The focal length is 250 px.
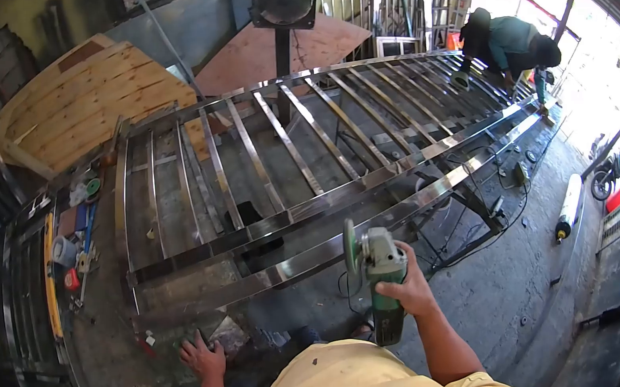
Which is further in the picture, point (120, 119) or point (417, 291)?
point (120, 119)

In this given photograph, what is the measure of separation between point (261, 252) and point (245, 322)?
59.8 cm

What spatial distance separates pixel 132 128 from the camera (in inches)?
35.40

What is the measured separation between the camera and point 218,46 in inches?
58.67

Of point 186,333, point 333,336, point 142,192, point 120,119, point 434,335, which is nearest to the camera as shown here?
point 434,335

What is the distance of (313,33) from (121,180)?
6.032 ft

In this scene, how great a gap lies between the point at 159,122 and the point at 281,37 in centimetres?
86.4

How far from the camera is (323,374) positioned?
1.015ft

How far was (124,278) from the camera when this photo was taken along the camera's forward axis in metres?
0.531

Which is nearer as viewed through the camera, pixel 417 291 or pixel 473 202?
pixel 417 291

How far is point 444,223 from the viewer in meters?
1.493

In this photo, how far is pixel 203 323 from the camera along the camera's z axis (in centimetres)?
54.7

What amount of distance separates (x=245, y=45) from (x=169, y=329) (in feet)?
5.891

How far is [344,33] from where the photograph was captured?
1814mm

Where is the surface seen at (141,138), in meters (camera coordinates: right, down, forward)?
(-0.754, -0.237, 0.887)

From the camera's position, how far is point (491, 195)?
85.0 cm

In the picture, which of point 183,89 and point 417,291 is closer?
point 417,291

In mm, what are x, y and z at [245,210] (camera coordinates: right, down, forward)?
(-338, 90, 1254)

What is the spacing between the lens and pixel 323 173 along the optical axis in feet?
5.444

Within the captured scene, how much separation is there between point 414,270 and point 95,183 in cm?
115.6

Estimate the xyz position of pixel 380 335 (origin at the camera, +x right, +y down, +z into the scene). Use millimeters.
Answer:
(140, 285, 414)

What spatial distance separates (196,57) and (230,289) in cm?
170.1

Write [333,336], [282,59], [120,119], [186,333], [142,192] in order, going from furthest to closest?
1. [282,59]
2. [333,336]
3. [120,119]
4. [142,192]
5. [186,333]
